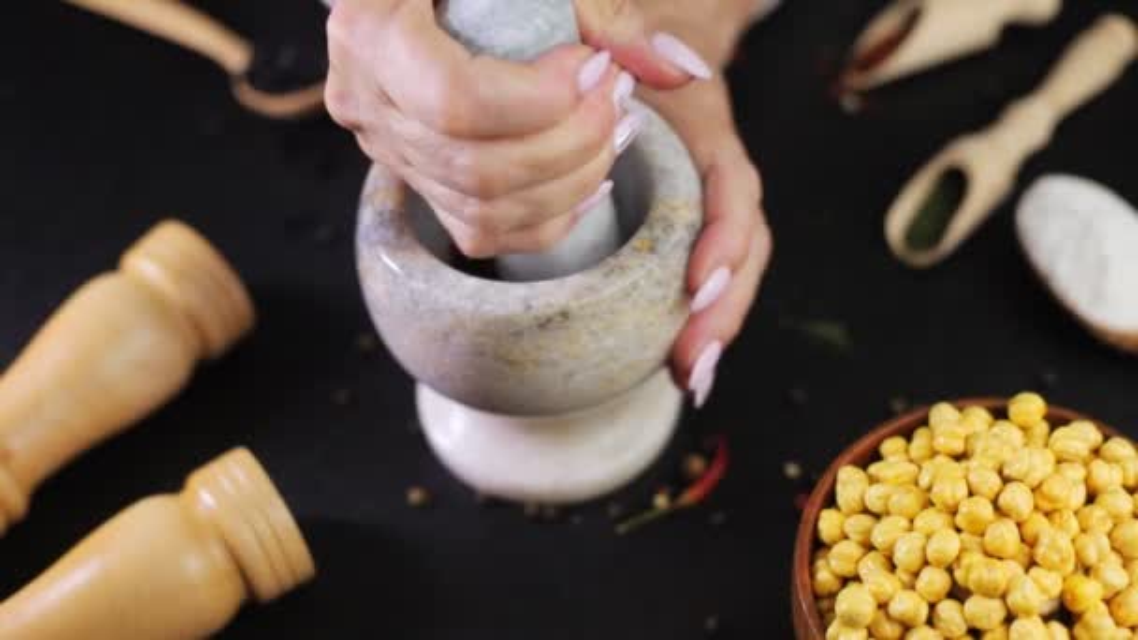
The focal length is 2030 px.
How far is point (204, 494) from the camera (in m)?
0.694
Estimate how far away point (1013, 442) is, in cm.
65.2
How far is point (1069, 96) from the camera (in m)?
0.850
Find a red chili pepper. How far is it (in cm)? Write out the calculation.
Position in the image: (687, 493)
Endpoints: (616, 534), (729, 459)
Span in the image = sqrt((729 - 616)**2 + (534 - 459)**2) = 136 px
True span ~ 5.0 cm
Depth = focal length * true span / span in the image = 2030 * 5.0 / 136 = 74.6 cm
